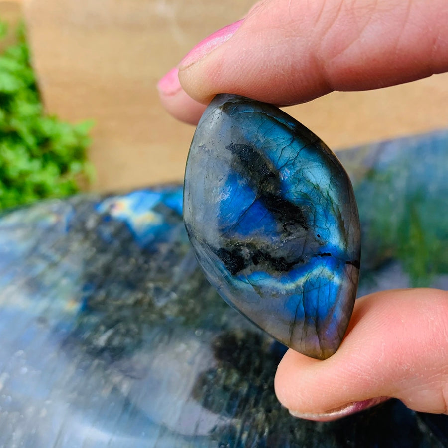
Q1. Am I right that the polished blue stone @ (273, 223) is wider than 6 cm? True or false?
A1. false

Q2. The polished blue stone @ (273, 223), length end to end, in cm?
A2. 4.7

